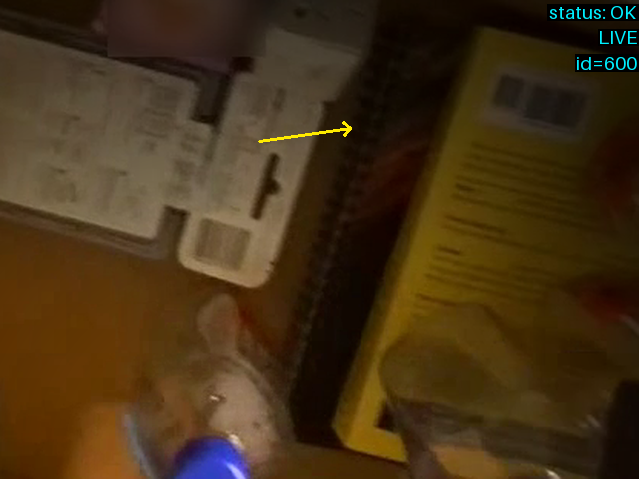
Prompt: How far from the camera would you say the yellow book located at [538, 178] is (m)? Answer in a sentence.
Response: The distance from the camera to the yellow book located at [538, 178] is 0.546 metres.

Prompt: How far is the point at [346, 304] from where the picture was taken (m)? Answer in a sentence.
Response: The point at [346, 304] has a depth from the camera of 0.577 metres.

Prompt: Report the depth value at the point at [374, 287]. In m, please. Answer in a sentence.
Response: Along the camera's viewing axis, the point at [374, 287] is 0.576 metres out.

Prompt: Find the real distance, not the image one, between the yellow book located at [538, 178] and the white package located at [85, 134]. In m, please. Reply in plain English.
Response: Straight-line distance, the yellow book located at [538, 178] to the white package located at [85, 134]: 0.211 metres.

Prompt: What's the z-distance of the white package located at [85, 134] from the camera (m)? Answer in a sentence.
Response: The white package located at [85, 134] appears at a camera distance of 0.538 metres.

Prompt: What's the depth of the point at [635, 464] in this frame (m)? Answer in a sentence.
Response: The scene depth at the point at [635, 464] is 0.162 metres.

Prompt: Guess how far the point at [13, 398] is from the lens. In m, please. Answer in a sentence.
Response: Looking through the camera, the point at [13, 398] is about 0.577 metres away.

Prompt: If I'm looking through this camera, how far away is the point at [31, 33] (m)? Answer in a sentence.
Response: From where the picture was taken, the point at [31, 33] is about 0.527 metres away.

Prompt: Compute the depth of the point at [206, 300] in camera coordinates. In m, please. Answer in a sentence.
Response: The picture puts the point at [206, 300] at a depth of 0.569 metres.

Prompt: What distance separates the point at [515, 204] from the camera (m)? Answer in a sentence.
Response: Measured from the camera, the point at [515, 204] is 0.548 metres away.

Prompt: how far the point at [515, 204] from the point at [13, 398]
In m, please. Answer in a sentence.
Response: The point at [515, 204] and the point at [13, 398] are 0.269 metres apart.

